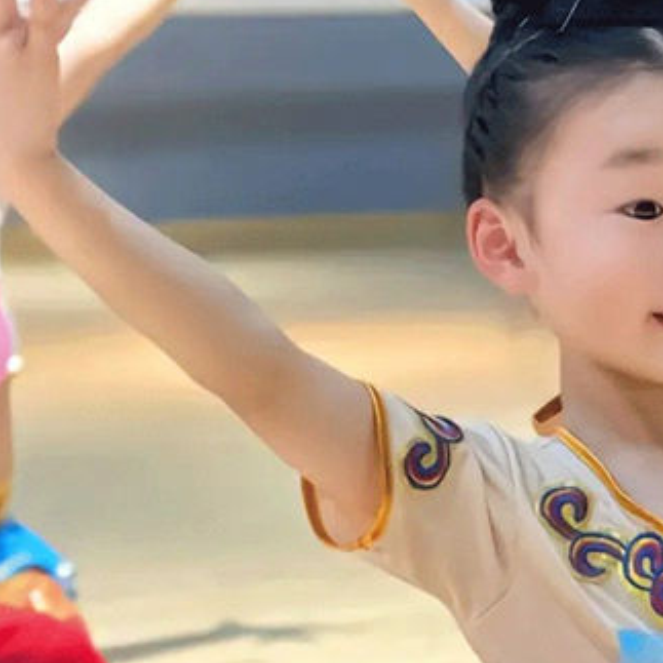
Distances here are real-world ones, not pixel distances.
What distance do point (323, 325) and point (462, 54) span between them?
13.6ft

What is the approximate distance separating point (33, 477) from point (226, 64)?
357 cm

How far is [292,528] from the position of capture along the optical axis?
411 cm

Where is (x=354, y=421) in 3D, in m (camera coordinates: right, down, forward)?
(0.01, 0.05, 1.57)

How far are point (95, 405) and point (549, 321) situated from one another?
3.62 metres

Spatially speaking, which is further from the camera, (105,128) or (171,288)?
(105,128)

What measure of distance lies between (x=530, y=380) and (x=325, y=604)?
6.27 feet

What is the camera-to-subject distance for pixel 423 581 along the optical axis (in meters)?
1.64

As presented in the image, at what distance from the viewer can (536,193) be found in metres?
1.68

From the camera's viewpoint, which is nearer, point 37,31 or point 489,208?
point 37,31

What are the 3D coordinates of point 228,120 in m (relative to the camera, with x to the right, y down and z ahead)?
(-0.28, -0.59, 7.99)

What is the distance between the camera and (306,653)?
337 centimetres

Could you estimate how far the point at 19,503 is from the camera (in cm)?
430

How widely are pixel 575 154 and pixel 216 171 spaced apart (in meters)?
6.36

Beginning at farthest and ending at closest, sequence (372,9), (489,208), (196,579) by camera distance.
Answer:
(372,9), (196,579), (489,208)

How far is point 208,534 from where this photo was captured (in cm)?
406

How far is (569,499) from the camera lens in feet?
5.41

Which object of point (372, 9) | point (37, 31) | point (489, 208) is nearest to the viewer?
point (37, 31)

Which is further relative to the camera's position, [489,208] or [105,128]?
[105,128]

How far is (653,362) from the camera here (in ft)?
5.44

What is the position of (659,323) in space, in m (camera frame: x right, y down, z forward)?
(0.19, 0.00, 1.65)

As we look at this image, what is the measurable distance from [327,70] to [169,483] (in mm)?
3764

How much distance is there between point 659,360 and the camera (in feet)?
5.43
